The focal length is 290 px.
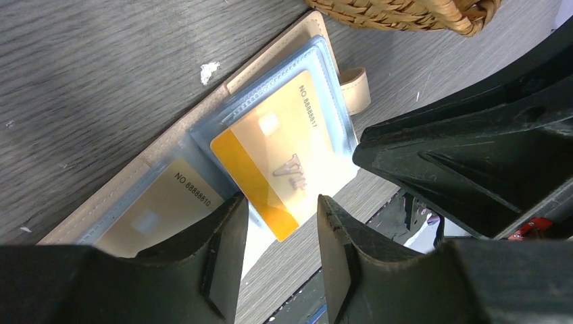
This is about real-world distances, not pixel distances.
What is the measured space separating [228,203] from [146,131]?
0.04 metres

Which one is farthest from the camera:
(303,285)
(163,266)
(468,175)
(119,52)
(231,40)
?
(303,285)

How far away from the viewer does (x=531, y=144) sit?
0.393 feet

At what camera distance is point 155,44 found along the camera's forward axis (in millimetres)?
99

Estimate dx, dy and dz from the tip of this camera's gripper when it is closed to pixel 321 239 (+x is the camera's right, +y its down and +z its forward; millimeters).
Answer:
(18, 14, -27)

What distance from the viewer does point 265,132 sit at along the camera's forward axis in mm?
130

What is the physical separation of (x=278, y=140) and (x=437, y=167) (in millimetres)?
79

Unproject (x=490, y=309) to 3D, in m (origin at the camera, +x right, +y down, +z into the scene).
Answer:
(0.021, 0.015, 0.029)

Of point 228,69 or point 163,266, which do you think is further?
point 228,69

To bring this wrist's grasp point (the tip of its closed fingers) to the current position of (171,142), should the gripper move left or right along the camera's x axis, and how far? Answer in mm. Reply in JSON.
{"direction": "left", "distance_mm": 42}

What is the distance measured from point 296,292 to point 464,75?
0.845 ft

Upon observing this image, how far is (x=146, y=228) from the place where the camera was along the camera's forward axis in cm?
12.1

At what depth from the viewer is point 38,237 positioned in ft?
0.33

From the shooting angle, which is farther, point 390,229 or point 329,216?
point 390,229

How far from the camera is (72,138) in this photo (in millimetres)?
95

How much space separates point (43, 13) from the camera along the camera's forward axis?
0.258 feet

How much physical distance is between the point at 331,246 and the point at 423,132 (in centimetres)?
7.9

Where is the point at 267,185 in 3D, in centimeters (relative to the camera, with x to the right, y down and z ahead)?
(-0.9, 1.1, 14.3)

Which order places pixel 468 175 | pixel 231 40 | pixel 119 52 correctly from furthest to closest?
pixel 468 175, pixel 231 40, pixel 119 52

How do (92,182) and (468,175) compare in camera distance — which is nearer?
(92,182)

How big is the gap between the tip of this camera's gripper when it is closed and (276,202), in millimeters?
3

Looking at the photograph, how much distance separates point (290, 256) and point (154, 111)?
147 millimetres

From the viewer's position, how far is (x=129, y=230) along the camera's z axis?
0.382ft

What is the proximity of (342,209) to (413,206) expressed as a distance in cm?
22.9

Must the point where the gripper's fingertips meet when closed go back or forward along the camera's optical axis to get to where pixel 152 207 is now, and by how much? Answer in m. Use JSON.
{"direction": "back", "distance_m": 0.030}

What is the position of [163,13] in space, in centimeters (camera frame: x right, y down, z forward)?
(-4.1, -5.0, 9.7)

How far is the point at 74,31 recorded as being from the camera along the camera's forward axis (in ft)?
0.28
